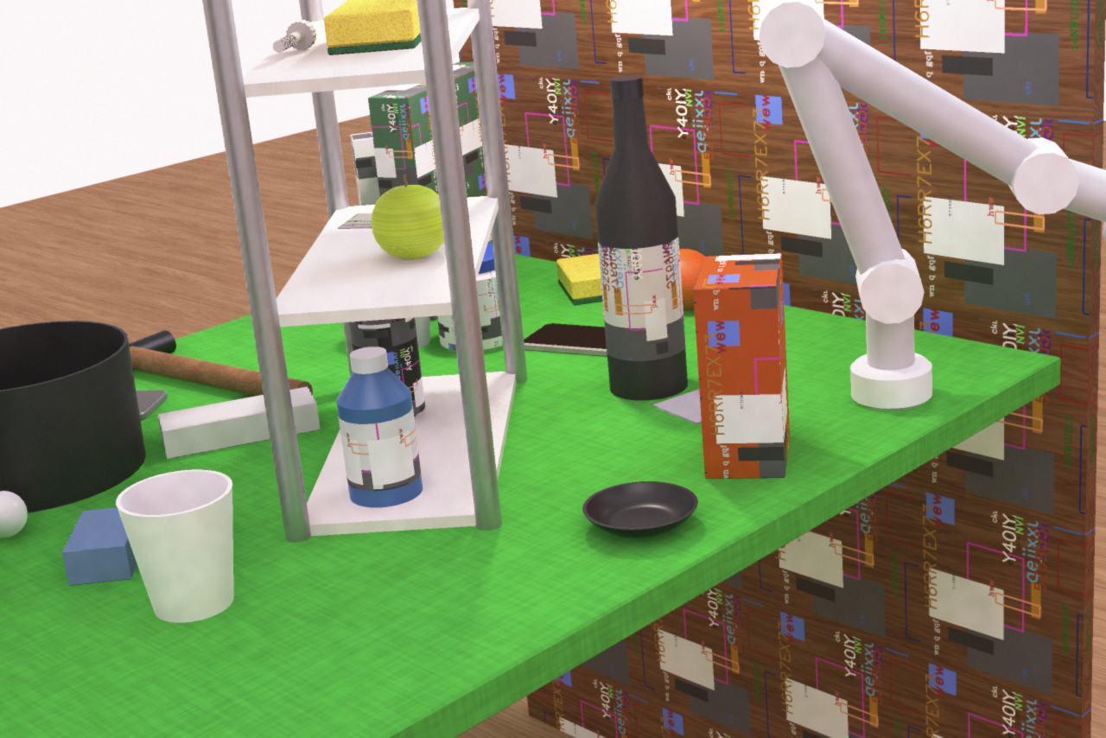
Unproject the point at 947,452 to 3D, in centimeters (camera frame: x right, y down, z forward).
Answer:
(42.0, 8.9, 178.4)

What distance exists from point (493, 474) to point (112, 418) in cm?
38.3

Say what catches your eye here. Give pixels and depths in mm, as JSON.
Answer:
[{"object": "box", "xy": [98, 549], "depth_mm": 1311}, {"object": "bottle", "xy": [639, 259], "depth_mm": 1549}]

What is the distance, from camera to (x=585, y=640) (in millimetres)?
1189

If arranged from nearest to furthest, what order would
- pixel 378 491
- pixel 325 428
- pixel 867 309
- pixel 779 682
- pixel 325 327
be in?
pixel 378 491 → pixel 867 309 → pixel 325 428 → pixel 325 327 → pixel 779 682

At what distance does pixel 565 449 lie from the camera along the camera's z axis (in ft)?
4.91

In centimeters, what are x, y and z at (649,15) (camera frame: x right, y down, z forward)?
(10.9, -40.0, 190.2)

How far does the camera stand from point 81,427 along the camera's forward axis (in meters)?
1.47

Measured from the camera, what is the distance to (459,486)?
55.62 inches

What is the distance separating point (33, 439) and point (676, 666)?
102.6 centimetres

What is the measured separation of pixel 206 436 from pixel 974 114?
2.475 ft

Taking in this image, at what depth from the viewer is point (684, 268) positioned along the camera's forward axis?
1.81 m

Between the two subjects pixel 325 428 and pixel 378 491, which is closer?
pixel 378 491

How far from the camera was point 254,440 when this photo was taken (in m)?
1.58

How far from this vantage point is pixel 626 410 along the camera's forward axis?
5.172 ft

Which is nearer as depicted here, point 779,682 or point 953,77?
point 953,77

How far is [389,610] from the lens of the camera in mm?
1232

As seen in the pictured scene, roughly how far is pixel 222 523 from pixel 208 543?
0.02 meters
